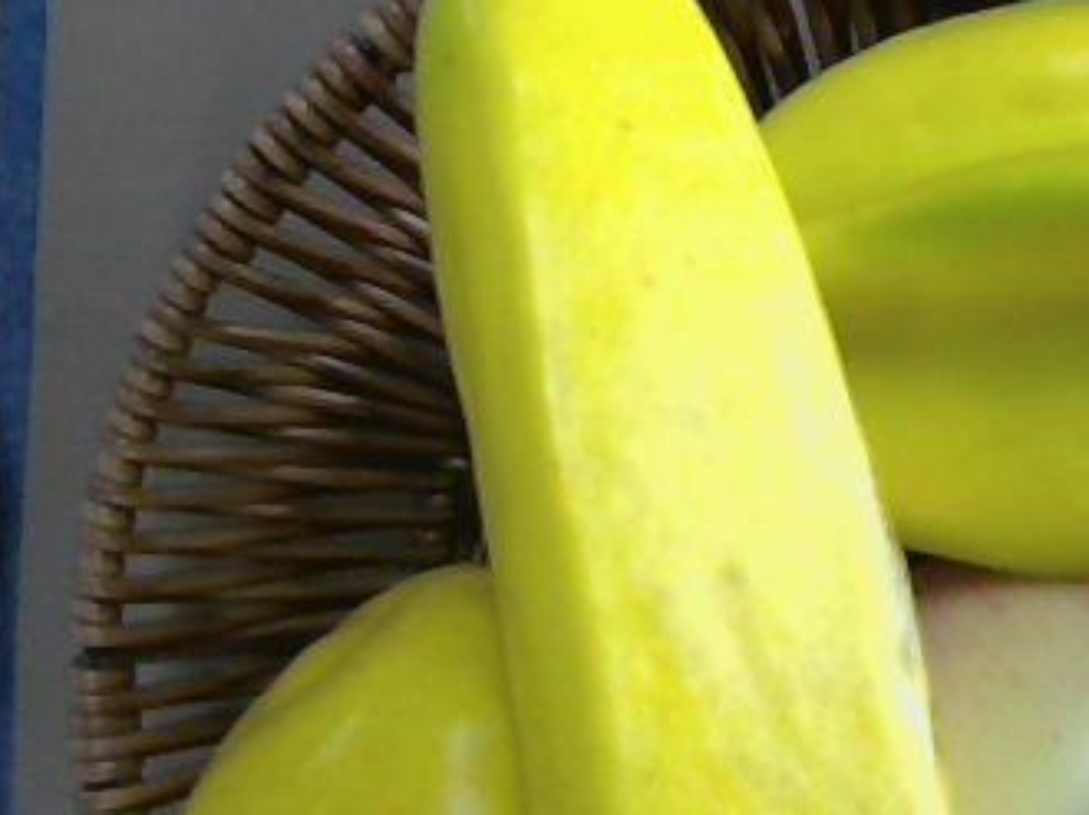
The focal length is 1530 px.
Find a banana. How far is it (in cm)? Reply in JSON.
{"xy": [704, 602], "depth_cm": 13.6}
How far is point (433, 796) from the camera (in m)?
0.161
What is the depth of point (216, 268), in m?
0.204
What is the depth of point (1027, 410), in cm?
16.6
